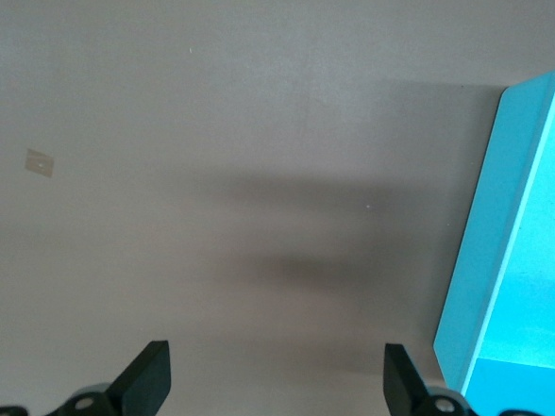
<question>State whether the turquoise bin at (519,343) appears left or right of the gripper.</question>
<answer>Right</answer>
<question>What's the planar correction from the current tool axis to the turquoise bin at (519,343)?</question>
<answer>Right: 26.4 cm and down: 11.3 cm</answer>
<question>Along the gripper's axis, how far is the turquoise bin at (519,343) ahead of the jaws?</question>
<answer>24.4 cm</answer>
